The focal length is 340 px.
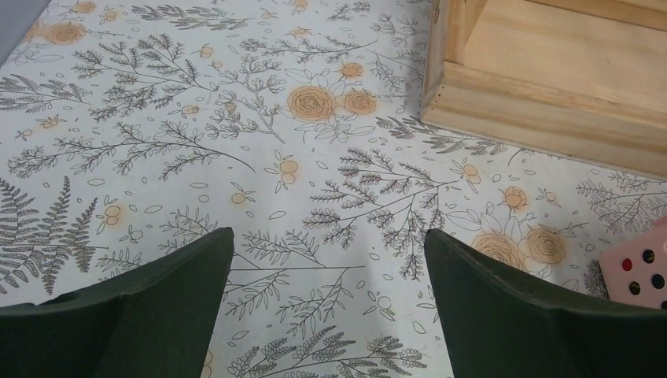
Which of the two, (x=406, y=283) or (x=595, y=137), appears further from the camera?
(x=595, y=137)

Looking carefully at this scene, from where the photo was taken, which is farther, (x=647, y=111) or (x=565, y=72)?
(x=565, y=72)

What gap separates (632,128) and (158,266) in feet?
1.015

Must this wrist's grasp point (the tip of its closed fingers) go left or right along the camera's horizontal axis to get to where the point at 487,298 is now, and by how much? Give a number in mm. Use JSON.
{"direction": "right", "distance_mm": 44}

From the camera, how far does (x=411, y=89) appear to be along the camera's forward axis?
29.9 cm

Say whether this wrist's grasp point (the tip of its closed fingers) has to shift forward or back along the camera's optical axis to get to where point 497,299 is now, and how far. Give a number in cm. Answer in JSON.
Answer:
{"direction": "back", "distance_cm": 6.4}

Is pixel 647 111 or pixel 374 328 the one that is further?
pixel 647 111

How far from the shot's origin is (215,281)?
12.6 centimetres

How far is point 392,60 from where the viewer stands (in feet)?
1.036

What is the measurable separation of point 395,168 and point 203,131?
0.481 feet

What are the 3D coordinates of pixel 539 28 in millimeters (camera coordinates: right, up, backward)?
(221, 177, -361)

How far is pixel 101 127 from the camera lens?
24.4 cm

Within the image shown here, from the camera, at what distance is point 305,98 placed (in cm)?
28.0

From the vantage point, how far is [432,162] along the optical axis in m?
0.261

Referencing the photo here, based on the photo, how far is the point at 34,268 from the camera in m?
0.191

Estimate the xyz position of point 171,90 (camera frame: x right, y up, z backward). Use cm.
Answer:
(-13.1, 8.2, -26.9)

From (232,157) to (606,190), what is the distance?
0.961 feet

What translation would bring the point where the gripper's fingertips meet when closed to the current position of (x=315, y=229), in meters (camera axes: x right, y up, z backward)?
(-0.011, -0.005, -0.073)

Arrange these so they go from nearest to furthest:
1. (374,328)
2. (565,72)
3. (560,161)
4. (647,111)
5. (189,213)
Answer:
(374,328)
(189,213)
(647,111)
(560,161)
(565,72)

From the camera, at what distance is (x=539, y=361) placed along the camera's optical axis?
0.069 metres

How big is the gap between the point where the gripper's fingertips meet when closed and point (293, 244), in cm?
7.2

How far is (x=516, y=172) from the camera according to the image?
26.6 centimetres

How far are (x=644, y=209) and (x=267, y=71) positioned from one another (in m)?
0.324

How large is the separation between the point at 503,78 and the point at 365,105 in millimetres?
105

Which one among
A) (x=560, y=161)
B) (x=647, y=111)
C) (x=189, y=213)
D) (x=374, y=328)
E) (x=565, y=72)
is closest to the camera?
(x=374, y=328)

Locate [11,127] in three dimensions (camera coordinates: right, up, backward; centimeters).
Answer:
(-22.9, 4.6, -23.6)

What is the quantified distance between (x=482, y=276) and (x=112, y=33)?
351 mm
